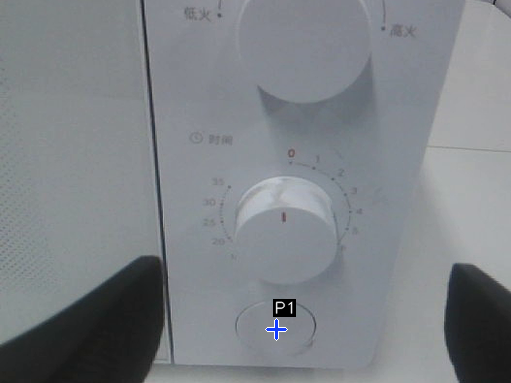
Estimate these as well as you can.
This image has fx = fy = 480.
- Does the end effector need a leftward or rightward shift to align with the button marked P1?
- left
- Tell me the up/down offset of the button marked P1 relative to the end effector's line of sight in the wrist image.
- down 6.6cm
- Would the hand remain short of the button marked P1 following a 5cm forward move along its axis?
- yes
